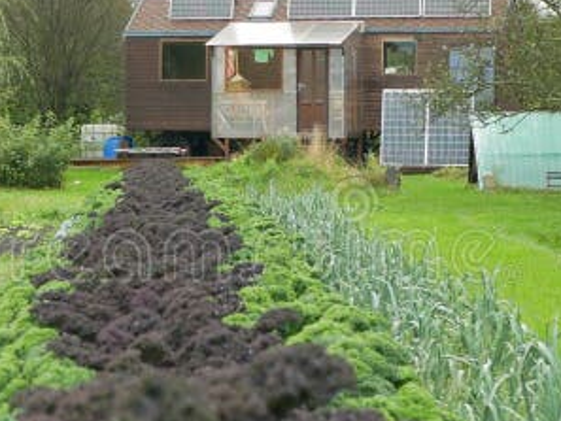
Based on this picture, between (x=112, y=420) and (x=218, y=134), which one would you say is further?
(x=218, y=134)

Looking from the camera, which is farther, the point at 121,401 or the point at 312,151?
the point at 312,151

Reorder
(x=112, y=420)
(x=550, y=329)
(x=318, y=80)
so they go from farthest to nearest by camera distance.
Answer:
1. (x=318, y=80)
2. (x=550, y=329)
3. (x=112, y=420)

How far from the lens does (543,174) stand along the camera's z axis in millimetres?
23762

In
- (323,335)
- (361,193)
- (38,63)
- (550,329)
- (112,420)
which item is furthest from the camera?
(38,63)

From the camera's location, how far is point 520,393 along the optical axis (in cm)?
431

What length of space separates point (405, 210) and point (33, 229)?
5.72m

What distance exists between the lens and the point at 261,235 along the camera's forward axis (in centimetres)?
732

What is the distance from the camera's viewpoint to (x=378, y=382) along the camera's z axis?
3.50 meters

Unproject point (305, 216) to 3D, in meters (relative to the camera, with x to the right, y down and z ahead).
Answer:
(0.18, 0.04, 9.98)

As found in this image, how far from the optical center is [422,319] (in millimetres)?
5286

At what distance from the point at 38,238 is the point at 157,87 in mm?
20427

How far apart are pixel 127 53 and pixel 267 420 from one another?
32170 millimetres

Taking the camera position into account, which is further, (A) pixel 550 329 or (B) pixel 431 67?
(B) pixel 431 67

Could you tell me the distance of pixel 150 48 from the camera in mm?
34028

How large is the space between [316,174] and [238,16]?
52.2ft

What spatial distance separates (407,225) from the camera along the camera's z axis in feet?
52.7

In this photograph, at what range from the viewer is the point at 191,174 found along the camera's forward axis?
16.0 meters

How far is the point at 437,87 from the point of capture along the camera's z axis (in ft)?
72.3

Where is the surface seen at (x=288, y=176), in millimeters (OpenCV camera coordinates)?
(108, -497, 19273)

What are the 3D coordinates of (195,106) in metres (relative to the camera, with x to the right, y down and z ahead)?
(-2.19, -2.68, 33.86)

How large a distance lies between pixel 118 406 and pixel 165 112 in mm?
32033

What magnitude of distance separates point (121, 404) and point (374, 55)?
32.5 metres
